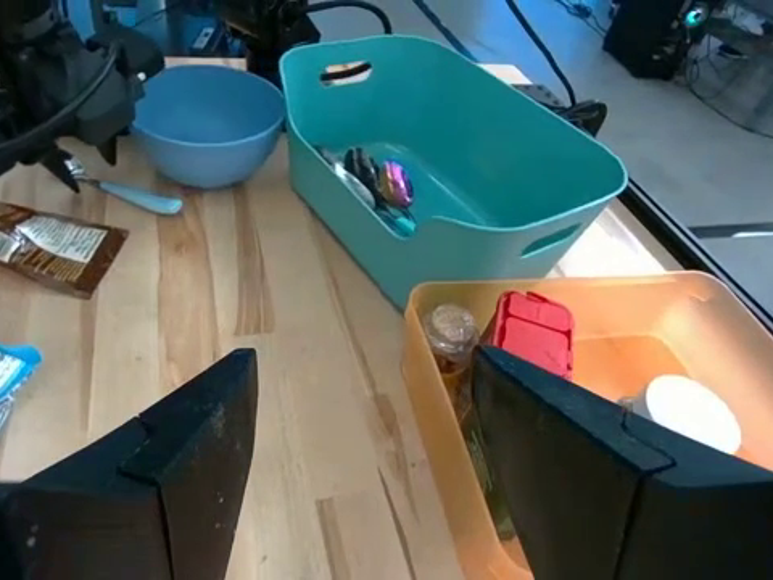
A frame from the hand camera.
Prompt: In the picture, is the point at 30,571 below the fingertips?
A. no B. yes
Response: B. yes

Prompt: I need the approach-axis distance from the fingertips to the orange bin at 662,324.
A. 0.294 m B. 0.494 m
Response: A. 0.294 m

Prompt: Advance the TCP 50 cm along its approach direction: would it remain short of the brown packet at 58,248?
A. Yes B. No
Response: B. No

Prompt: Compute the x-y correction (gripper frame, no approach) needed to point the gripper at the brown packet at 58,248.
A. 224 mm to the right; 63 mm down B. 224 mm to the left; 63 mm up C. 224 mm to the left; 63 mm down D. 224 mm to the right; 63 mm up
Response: C. 224 mm to the left; 63 mm down

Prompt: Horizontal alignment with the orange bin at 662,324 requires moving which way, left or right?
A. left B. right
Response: B. right

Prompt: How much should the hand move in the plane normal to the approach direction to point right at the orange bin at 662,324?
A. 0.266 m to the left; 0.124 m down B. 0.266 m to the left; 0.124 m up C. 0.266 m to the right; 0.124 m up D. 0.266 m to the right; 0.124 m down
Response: D. 0.266 m to the right; 0.124 m down

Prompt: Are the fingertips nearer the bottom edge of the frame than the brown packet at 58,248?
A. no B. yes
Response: B. yes

